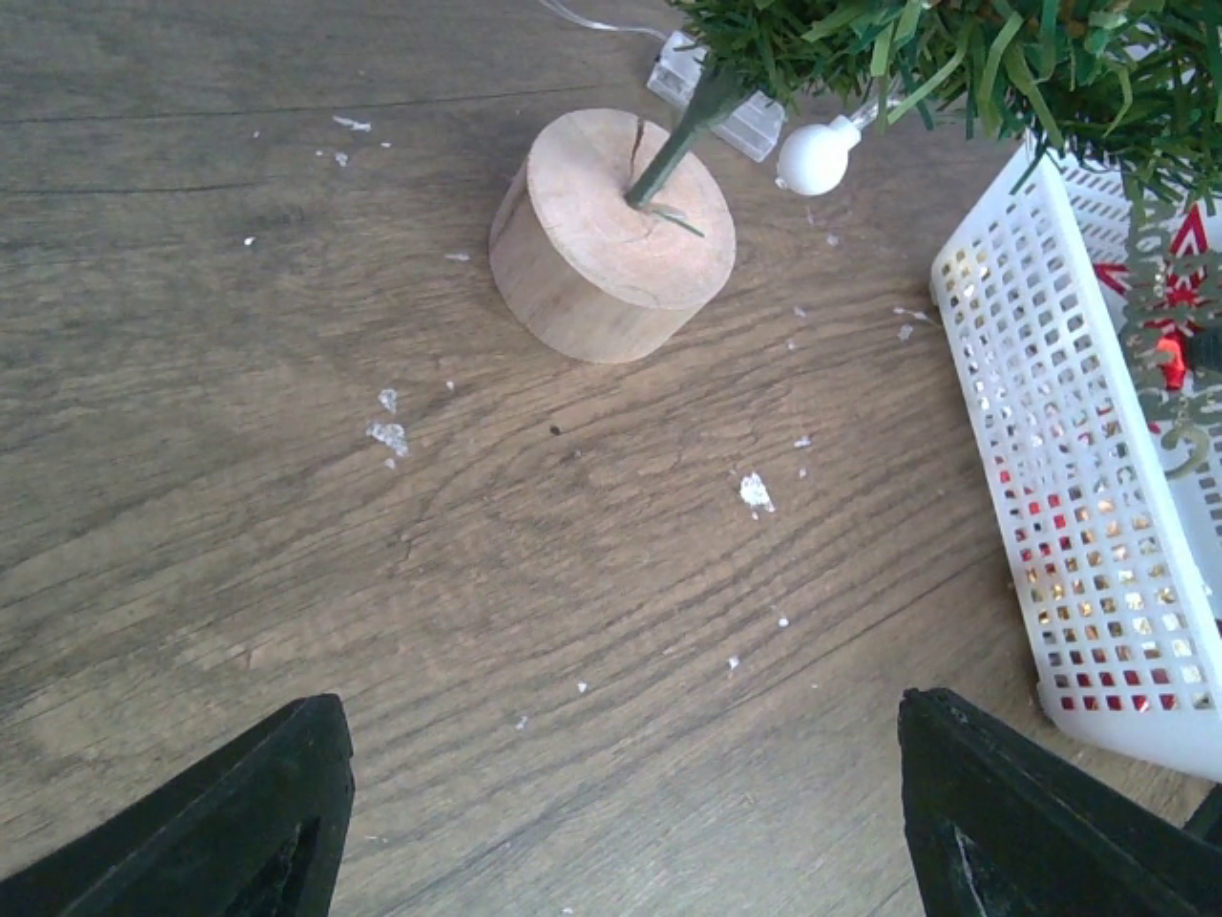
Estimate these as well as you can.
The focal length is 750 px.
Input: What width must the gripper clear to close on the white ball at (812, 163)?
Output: 15 mm
